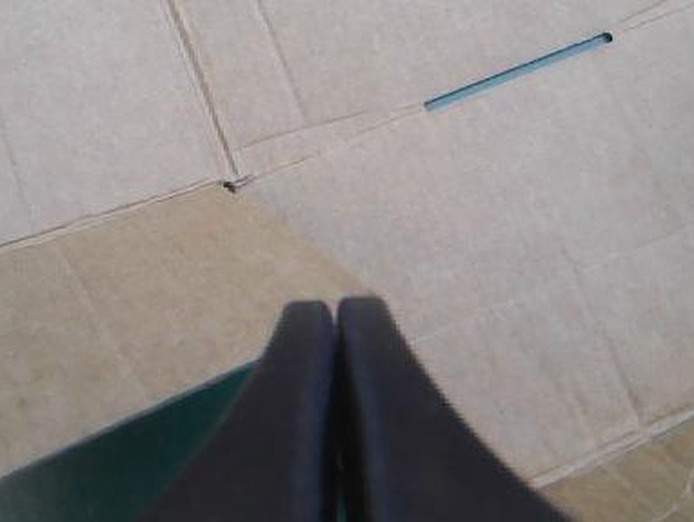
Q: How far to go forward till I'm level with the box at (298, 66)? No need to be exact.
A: About 145 mm
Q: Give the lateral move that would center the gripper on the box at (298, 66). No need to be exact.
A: Left by 8 mm
